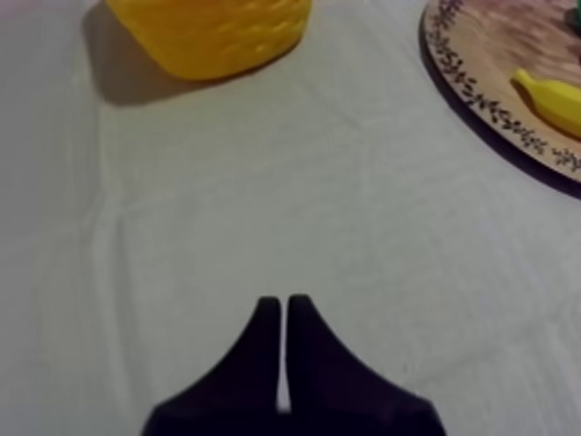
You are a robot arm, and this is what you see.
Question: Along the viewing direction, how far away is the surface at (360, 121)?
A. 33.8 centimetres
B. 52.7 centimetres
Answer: A. 33.8 centimetres

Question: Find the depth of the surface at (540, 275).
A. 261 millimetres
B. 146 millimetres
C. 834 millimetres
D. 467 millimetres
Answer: A. 261 millimetres

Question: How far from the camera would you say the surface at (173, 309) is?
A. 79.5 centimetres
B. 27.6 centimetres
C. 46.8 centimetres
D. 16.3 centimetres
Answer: B. 27.6 centimetres

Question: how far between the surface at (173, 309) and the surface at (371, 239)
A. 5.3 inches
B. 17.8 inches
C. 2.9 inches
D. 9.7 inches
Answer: A. 5.3 inches

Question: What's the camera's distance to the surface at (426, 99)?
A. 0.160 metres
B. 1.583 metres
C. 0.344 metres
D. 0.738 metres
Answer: C. 0.344 metres

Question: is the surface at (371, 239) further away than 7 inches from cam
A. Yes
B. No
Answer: A. Yes

